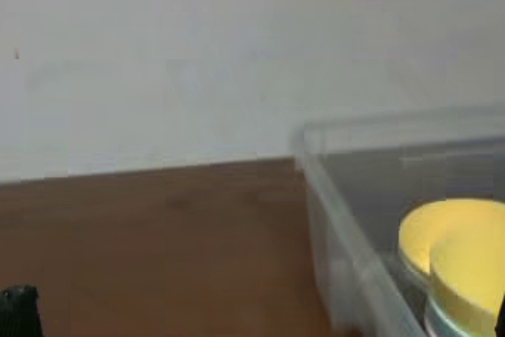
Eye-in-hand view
Q1. Work out how far left or right the yellow bowl at 490,254 is from the claw. (in cm)
A1. right: 11.6 cm

Q2. How far is the yellow bowl at 490,254 from me, looking through this camera, in cm?
A2. 23.9 cm

